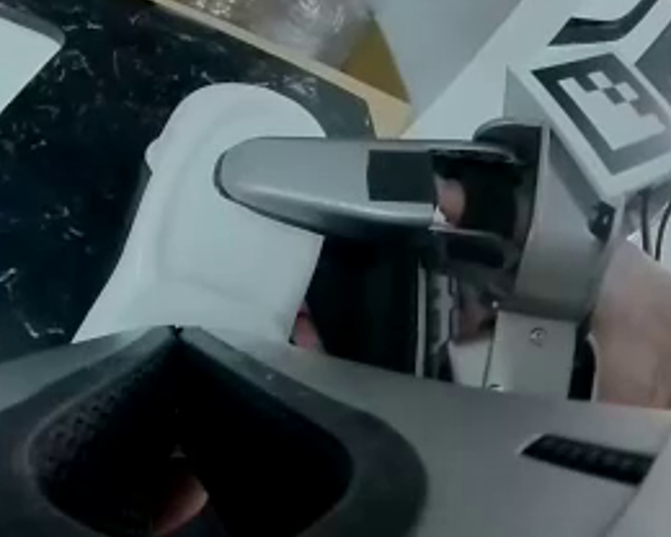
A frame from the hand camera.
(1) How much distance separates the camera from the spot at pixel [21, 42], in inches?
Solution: Approximately 7.0 inches.
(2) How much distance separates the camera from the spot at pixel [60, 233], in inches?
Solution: Approximately 6.1 inches.
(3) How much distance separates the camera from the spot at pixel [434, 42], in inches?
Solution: Approximately 27.3 inches.
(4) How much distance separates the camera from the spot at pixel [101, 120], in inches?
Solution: Approximately 7.7 inches.
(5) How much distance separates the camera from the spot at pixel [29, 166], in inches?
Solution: Approximately 6.0 inches.
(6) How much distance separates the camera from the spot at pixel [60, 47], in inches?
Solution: Approximately 7.7 inches.
